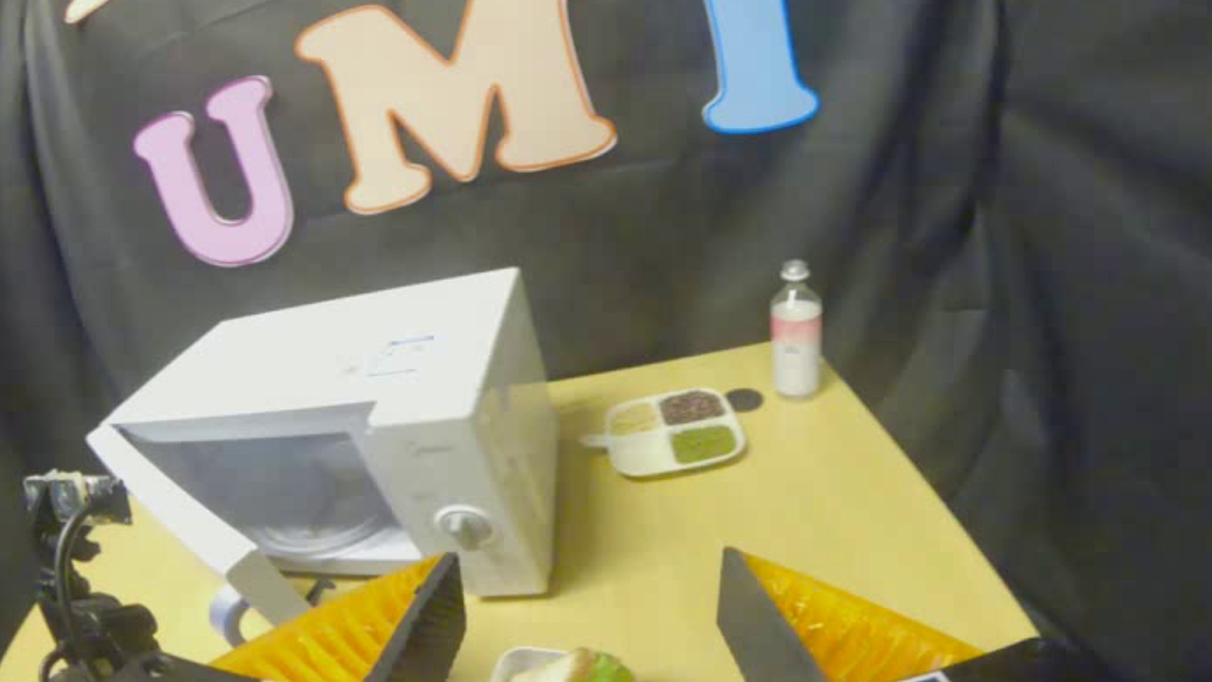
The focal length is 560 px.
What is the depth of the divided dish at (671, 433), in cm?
67.2
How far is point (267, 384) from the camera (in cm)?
43.1
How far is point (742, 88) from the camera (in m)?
0.63
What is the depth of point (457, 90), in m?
0.62
